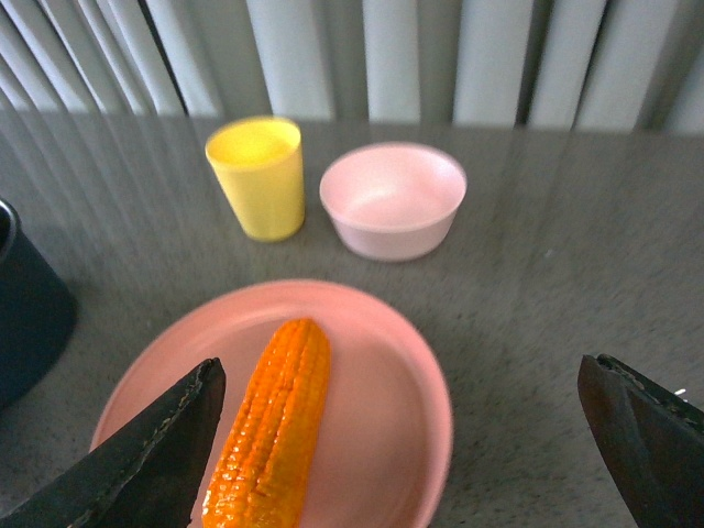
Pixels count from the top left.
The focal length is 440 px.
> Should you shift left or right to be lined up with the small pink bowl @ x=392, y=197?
Right
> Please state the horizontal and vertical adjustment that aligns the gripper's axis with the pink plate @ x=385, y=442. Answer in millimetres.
11 mm right; 146 mm down
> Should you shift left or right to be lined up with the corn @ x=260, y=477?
Left
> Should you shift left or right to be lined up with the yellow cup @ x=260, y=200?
Left
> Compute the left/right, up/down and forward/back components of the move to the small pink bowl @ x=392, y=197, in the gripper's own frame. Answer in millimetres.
30 mm right; 86 mm down; 335 mm forward
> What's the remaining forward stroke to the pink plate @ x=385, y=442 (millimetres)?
94 mm
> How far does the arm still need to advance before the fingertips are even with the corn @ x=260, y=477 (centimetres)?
5.1 cm
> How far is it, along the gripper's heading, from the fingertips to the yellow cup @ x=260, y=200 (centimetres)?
26.1 cm
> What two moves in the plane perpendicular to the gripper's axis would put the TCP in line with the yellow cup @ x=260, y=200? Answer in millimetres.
84 mm left; 61 mm down
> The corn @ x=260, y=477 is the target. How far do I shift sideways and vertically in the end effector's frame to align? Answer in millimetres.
51 mm left; 116 mm down
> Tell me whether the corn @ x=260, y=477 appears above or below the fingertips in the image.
Below
